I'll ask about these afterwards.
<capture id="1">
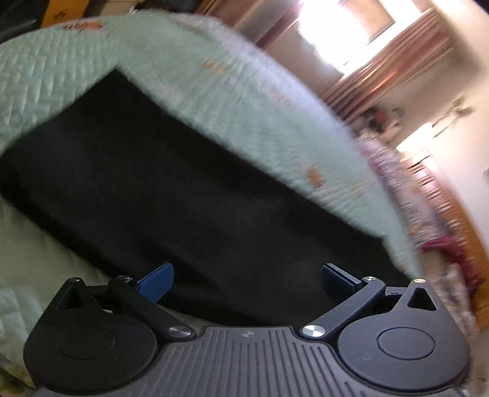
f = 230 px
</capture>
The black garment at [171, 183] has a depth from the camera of 18.8 cm.
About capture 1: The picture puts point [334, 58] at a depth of 205.7 cm.
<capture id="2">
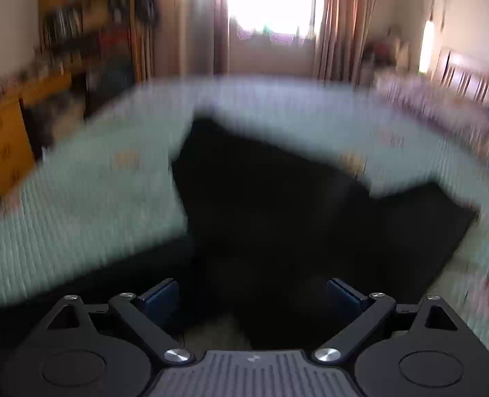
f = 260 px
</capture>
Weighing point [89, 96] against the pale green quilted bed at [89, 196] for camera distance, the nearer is the pale green quilted bed at [89, 196].
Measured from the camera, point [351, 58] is 206.9 cm away.
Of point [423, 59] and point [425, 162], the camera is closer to point [425, 162].
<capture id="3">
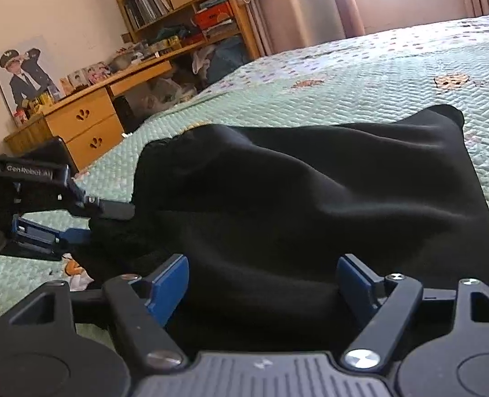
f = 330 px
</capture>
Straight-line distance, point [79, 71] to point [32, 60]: 40.6 cm.
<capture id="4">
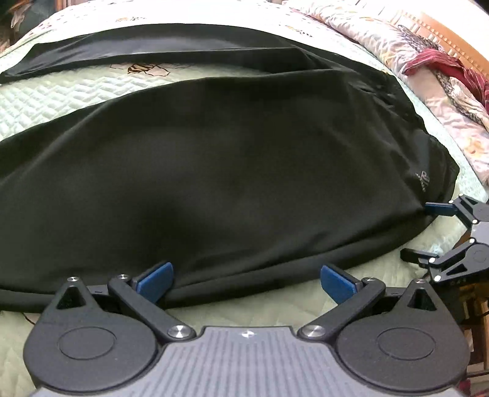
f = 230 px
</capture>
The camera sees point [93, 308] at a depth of 6.3 cm.
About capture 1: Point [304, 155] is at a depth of 51.3 cm.
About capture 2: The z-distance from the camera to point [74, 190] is 46.7 cm.
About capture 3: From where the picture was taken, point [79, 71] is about 210.4 cm away.
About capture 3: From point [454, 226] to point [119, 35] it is 293.1 cm.
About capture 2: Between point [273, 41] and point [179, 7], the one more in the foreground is point [179, 7].
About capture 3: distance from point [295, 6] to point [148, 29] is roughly 124.0 cm
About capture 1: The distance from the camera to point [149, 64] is 29.8 cm.
